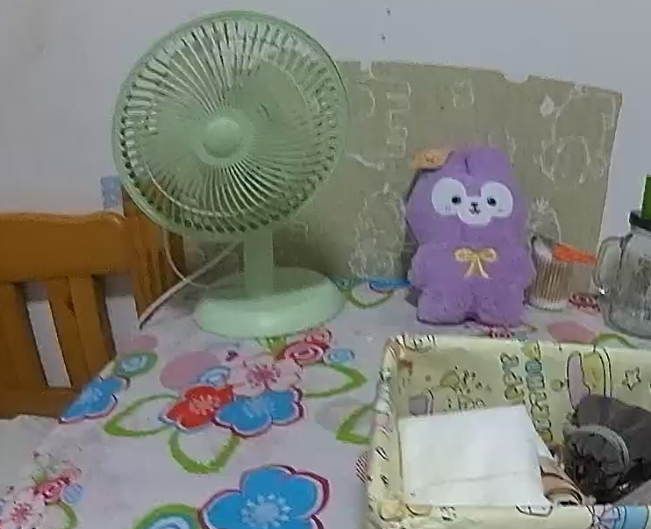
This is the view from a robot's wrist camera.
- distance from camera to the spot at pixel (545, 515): 17 cm.
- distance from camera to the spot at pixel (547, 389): 31 cm.
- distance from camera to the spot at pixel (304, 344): 54 cm.
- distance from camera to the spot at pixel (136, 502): 33 cm.
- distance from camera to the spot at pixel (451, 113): 65 cm.
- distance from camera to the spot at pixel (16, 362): 81 cm.
